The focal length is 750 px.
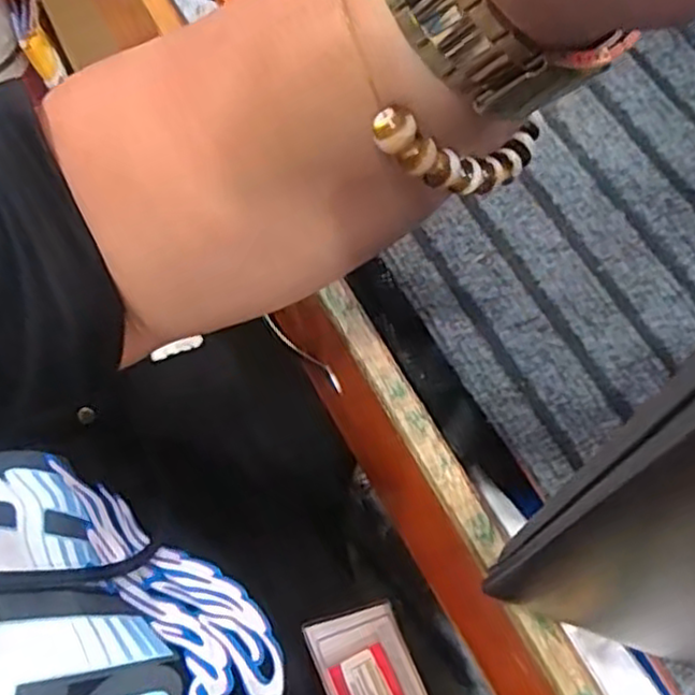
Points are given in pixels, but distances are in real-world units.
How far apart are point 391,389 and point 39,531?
0.191 meters

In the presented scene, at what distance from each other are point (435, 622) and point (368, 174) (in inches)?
32.11

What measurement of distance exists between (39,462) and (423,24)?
0.689 feet

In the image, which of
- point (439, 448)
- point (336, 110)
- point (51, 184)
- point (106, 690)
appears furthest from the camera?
point (439, 448)

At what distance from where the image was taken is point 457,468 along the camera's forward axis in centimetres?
37.6

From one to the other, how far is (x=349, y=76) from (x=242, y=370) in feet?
1.429

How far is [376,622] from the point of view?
470 millimetres

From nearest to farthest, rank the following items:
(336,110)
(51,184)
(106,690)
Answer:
(336,110), (106,690), (51,184)

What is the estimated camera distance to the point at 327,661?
0.385 m

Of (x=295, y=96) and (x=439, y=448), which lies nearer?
(x=295, y=96)

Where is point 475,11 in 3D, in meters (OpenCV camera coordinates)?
(0.025, -0.067, 0.153)

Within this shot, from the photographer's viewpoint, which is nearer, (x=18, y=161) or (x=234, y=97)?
(x=234, y=97)

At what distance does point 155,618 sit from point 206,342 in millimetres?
329

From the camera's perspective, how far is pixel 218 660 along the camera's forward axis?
0.983ft

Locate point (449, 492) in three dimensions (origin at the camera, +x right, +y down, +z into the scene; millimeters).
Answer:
(50, 72, 370)

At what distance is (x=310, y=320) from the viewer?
527 mm

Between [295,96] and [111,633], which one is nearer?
[295,96]

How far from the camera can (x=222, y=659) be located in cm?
30.2

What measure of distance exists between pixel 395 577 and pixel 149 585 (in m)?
0.671

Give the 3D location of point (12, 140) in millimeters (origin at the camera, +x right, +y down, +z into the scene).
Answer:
(-120, -74, 272)

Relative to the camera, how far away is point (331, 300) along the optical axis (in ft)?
1.350

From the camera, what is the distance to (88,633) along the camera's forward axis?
0.248 meters

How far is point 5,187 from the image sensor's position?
0.265 meters
